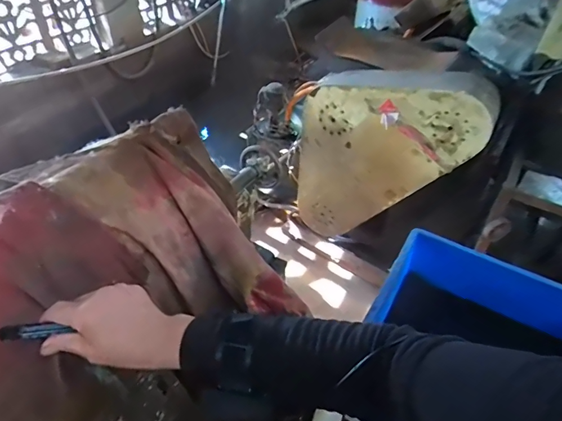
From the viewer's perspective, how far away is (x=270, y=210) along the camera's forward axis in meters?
2.142

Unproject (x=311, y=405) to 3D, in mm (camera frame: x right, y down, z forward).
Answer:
(30, 189, 392)

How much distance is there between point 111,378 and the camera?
0.458 meters

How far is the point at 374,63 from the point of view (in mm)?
1494

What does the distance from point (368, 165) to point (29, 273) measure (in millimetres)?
1182

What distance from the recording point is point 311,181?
1.622 metres

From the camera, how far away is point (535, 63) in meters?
1.215

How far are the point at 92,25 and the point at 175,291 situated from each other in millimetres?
2334

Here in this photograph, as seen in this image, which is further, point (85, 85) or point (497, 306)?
point (85, 85)

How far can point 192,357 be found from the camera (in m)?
0.559

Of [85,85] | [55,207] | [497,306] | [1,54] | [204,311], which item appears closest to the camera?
[55,207]

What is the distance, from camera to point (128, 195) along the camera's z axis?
0.532 m

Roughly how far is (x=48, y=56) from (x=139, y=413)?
2272 mm

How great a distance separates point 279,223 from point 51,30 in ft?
5.351

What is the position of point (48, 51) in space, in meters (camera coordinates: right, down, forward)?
(-1.275, -0.871, 2.210)

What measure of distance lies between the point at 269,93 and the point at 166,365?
5.997 feet

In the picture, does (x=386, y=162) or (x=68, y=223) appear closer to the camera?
(x=68, y=223)

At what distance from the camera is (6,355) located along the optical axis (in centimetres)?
39.7

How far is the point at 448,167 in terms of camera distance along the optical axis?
1296 millimetres

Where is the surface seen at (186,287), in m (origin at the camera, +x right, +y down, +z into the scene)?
(-0.135, 0.111, 0.576)

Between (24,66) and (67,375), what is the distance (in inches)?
88.35

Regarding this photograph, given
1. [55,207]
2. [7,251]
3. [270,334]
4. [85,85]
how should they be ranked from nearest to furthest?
[270,334], [7,251], [55,207], [85,85]

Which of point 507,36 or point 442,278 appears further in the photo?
point 507,36
